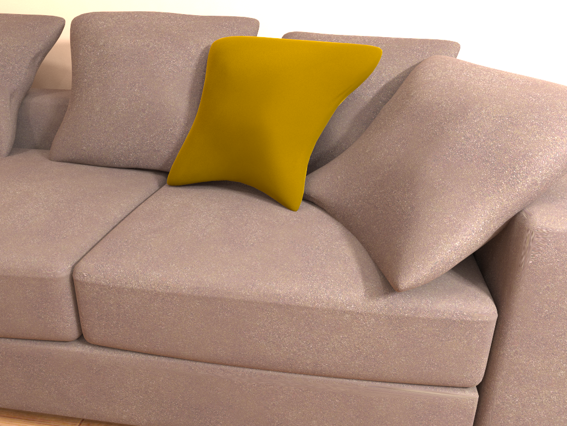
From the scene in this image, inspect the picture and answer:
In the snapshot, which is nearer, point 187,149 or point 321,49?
point 321,49

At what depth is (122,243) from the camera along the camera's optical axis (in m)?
1.32

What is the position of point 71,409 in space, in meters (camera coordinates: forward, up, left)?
(1.40, -0.55, 0.60)

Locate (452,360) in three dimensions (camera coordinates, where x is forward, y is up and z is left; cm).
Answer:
(115, -34, -39)

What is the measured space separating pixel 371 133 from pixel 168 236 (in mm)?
653

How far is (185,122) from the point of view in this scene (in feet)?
5.82

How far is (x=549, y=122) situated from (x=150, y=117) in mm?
1277

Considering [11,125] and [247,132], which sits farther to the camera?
[11,125]

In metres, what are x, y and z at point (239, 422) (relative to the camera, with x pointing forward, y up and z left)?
(1.33, -0.56, 0.12)

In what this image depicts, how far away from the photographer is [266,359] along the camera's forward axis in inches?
48.1

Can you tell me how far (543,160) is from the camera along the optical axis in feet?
3.38

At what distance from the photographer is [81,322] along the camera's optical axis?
4.20 feet

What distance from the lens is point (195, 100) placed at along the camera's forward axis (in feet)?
5.88

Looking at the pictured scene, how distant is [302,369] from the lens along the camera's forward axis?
1219 millimetres

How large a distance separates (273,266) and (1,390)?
2.88 feet

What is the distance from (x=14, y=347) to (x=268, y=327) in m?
0.71

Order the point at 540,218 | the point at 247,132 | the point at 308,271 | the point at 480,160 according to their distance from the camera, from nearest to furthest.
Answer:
the point at 540,218, the point at 480,160, the point at 308,271, the point at 247,132

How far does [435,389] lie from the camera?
47.4 inches

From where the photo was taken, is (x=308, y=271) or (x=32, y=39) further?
(x=32, y=39)

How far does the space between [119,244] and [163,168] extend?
59 cm

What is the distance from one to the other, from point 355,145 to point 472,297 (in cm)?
58

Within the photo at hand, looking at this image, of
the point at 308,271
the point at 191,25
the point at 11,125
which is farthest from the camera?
the point at 11,125

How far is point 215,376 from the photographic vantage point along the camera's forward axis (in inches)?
50.2
